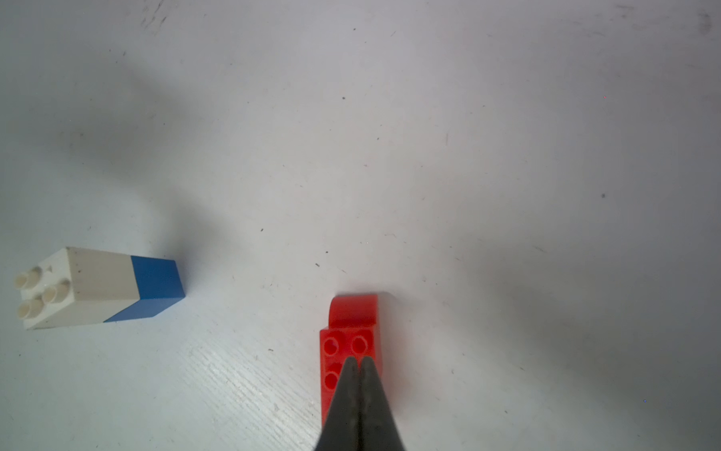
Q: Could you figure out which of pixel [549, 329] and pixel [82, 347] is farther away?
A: Pixel [82, 347]
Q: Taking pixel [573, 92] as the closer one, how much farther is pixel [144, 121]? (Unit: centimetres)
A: 4.4cm
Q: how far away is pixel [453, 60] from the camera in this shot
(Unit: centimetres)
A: 22.2cm
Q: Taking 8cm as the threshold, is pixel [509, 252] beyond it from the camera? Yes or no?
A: Yes
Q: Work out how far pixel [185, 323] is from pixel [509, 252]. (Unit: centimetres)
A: 24.2cm
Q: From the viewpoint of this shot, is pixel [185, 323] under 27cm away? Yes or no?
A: Yes
